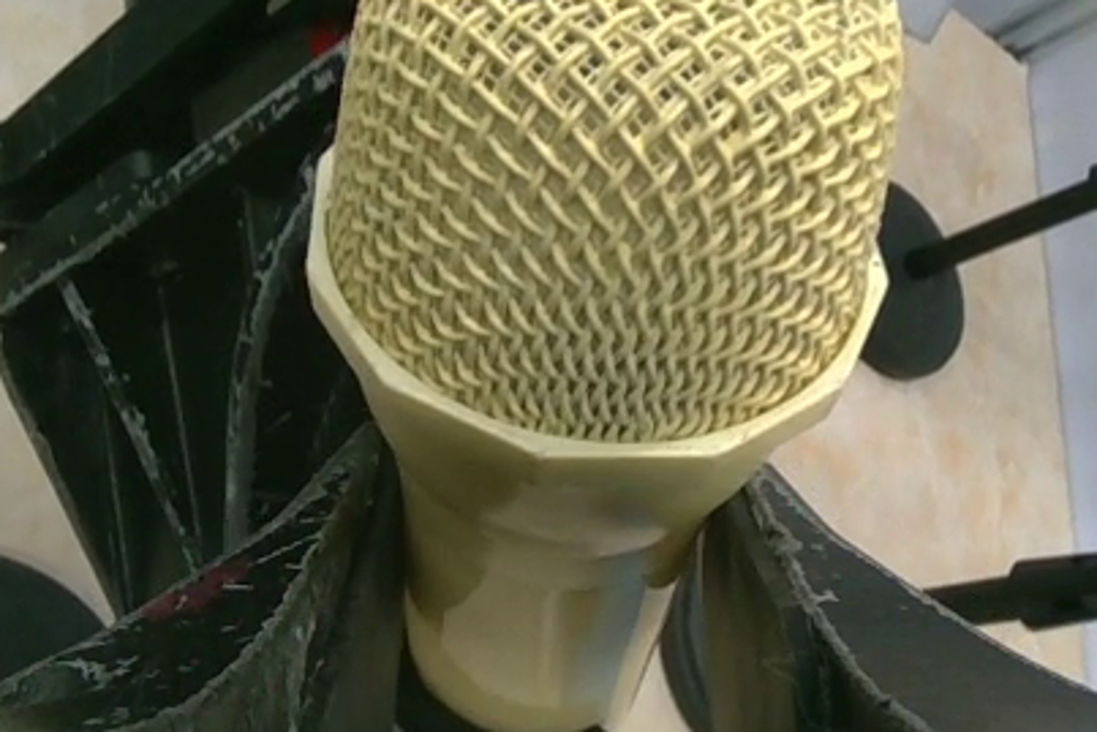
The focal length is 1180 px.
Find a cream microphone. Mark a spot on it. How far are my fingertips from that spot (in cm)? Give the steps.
Where the fingertips would meet: pixel (565, 472), depth ≈ 14.9 cm
Cream microphone: pixel (600, 276), depth ≈ 8.4 cm
Ahead = object depth − fingertip depth = 8.4 − 14.9 = -6.5 cm
Right of the fingertips ≈ 0.4 cm
Down from the fingertips ≈ -2.3 cm
Straight-line distance = √(ahead² + right² + down²) = √((-6.5)² + 0.4² + (-2.3)²) = 6.9 cm
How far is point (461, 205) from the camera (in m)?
0.085
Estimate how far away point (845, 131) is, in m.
0.084
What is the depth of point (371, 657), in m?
0.106
